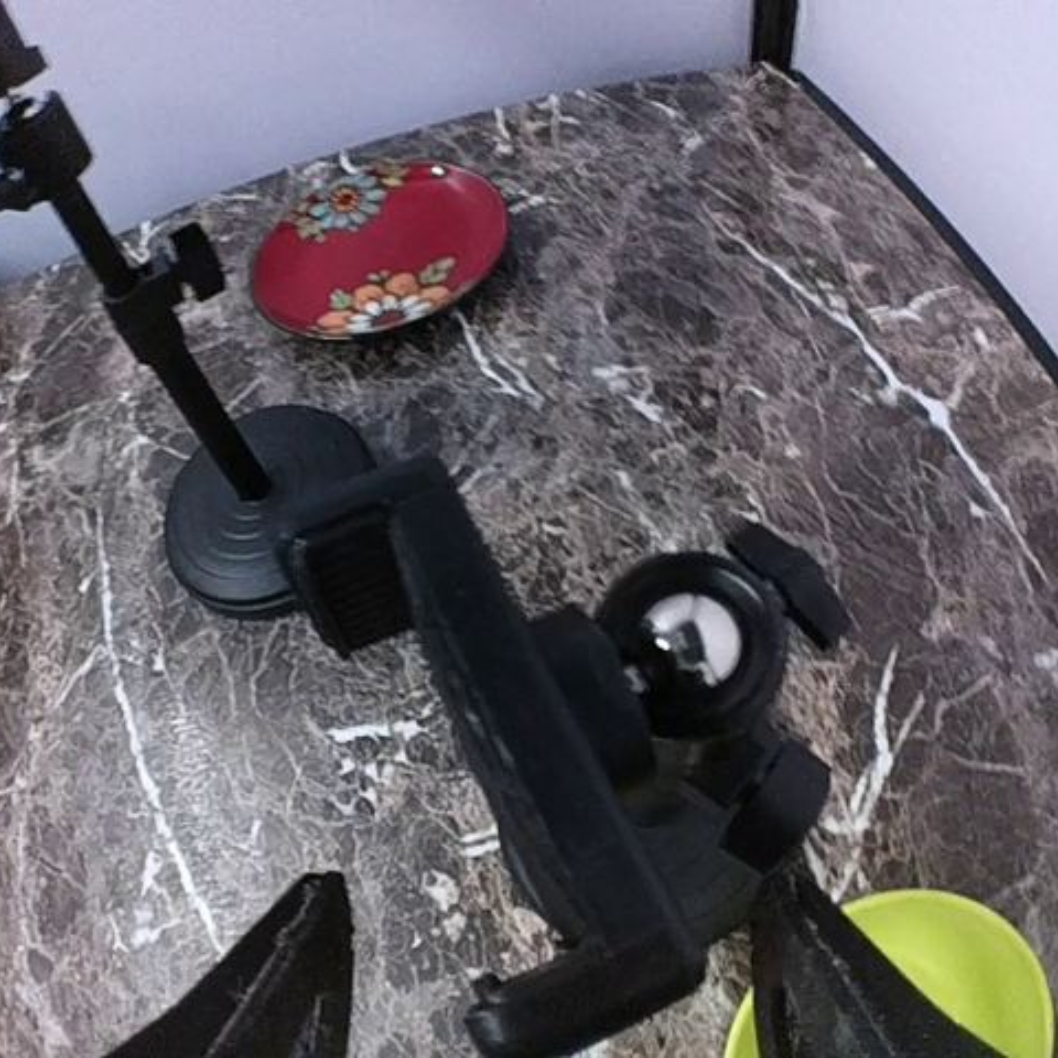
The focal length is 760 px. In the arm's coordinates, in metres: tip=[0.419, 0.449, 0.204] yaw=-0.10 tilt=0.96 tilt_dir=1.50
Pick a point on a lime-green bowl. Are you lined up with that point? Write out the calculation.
Lime-green bowl: at (959, 953)
Spot straight below the gripper: (552, 914)
Error right in the picture ≈ 0.131 m
Error up in the picture ≈ -0.027 m
Picture right, in the arm's axes = (cos(yaw), sin(yaw)) = (cos(-0.10), sin(-0.10)) = (0.995, -0.100)
Picture up, in the arm's axes = (-sin(yaw), cos(yaw)) = (0.100, 0.995)
Move = error right × picture right + error up × picture up = 0.131 × (0.995, -0.100) + (-0.027) × (0.100, 0.995) = (0.128, -0.040) m
New position = tip + move = (0.419, 0.449) + (0.128, -0.040) = (0.547, 0.409) m
Distance to move = √(0.128² + (-0.040)²) = 0.134 m
Lined up (within 0.02 m)? 0.134 ≥ 0.02, so no
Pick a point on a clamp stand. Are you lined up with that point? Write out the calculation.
Clamp stand: at (274, 457)
Spot straight below the gripper: (552, 914)
Error right in the picture ≈ -0.139 m
Error up in the picture ≈ 0.198 m
Picture right, in the arm's axes = (cos(yaw), sin(yaw)) = (cos(-0.10), sin(-0.10)) = (0.995, -0.100)
Picture up, in the arm's axes = (-sin(yaw), cos(yaw)) = (0.100, 0.995)
Move = error right × picture right + error up × picture up = -0.139 × (0.995, -0.100) + 0.198 × (0.100, 0.995) = (-0.119, 0.211) m
New position = tip + move = (0.419, 0.449) + (-0.119, 0.211) = (0.300, 0.660) m
Distance to move = √((-0.119)² + 0.211²) = 0.242 m
Lined up (within 0.02 m)? 0.242 ≥ 0.02, so no
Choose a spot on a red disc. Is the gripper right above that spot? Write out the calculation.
Red disc: at (382, 247)
Spot straight below the gripper: (552, 914)
Error right in the picture ≈ -0.110 m
Error up in the picture ≈ 0.357 m
Picture right, in the arm's axes = (cos(yaw), sin(yaw)) = (cos(-0.10), sin(-0.10)) = (0.995, -0.100)
Picture up, in the arm's axes = (-sin(yaw), cos(yaw)) = (0.100, 0.995)
Move = error right × picture right + error up × picture up = -0.110 × (0.995, -0.100) + 0.357 × (0.100, 0.995) = (-0.074, 0.366) m
New position = tip + move = (0.419, 0.449) + (-0.074, 0.366) = (0.345, 0.815) m
Distance to move = √((-0.074)² + 0.366²) = 0.373 m
Lined up (within 0.02 m)? 0.373 ≥ 0.02, so no
